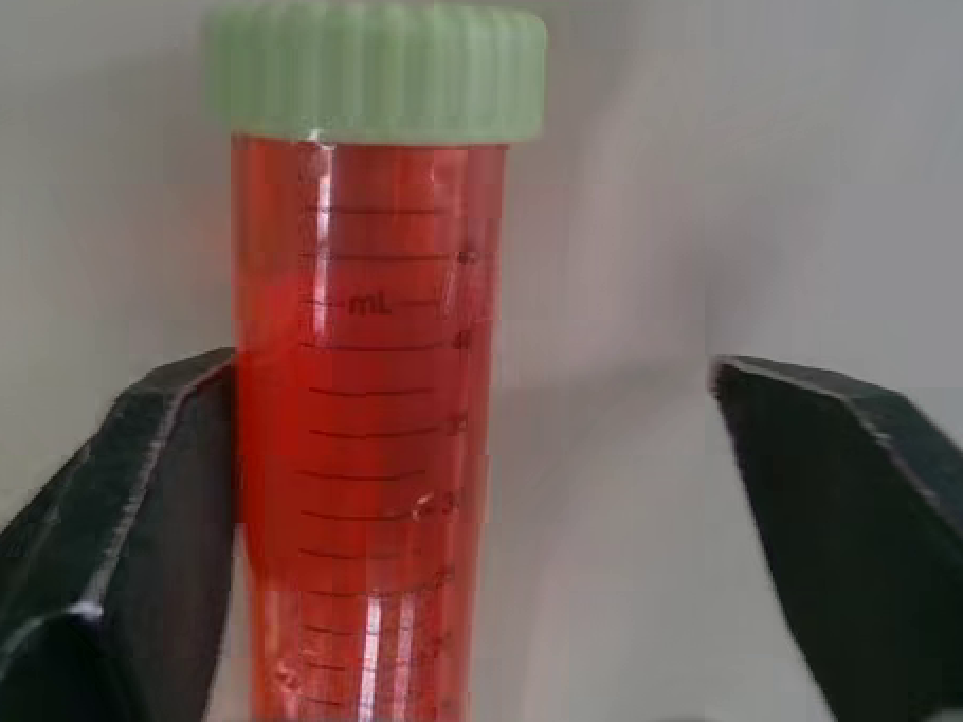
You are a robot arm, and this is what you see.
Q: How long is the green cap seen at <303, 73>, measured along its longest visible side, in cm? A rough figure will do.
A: Roughly 3 cm.
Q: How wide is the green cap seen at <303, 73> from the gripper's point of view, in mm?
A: About 13 mm, judging by the image.
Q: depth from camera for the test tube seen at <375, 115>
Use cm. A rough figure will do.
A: It's roughly 8 cm from the lens.
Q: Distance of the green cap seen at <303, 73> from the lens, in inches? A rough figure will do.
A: It's 3 in away.
